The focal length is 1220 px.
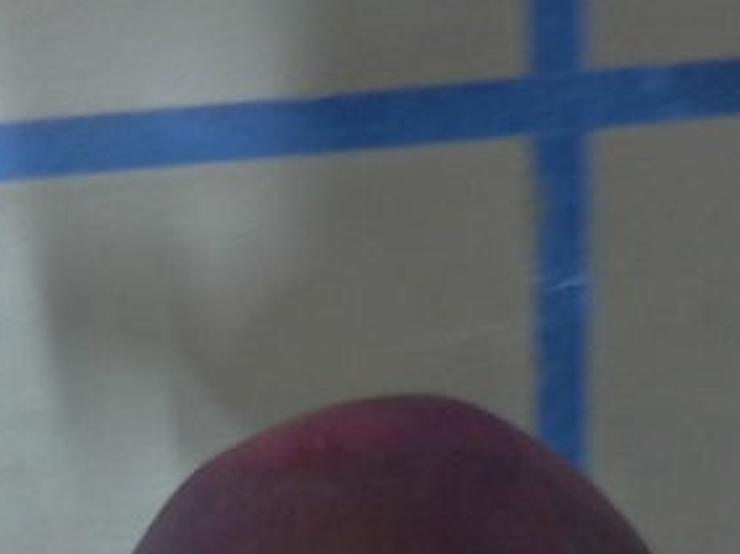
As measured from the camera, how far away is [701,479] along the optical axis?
0.229 metres

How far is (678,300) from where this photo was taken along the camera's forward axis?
22.1 centimetres

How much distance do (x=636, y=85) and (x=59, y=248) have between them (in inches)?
4.06

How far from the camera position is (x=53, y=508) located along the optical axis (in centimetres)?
22.0

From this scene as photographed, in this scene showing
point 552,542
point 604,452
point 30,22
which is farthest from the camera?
point 604,452

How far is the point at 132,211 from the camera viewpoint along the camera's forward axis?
21.0cm

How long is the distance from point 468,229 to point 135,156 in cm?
5.9

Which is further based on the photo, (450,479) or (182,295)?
(182,295)

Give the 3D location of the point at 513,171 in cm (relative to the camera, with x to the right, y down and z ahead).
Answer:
(2.5, -1.8, 21.3)

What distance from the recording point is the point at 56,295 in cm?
21.2

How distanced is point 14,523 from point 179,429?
36 mm

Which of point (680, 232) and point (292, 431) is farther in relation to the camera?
point (680, 232)

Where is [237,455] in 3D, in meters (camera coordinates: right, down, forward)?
(-0.017, 0.023, 0.154)

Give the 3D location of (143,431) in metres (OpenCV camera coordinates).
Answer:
(-0.041, 0.028, 0.218)

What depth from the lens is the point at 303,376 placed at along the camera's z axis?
219 mm

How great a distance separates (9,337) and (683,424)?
12.3 cm

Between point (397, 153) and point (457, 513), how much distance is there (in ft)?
0.288

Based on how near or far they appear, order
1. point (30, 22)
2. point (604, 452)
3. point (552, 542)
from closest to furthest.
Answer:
1. point (552, 542)
2. point (30, 22)
3. point (604, 452)

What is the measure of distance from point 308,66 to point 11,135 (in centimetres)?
5.2

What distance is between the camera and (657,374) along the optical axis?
0.734 feet

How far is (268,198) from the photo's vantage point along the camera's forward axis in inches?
8.31

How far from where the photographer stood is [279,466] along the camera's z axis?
14.8 cm

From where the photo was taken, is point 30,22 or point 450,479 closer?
point 450,479
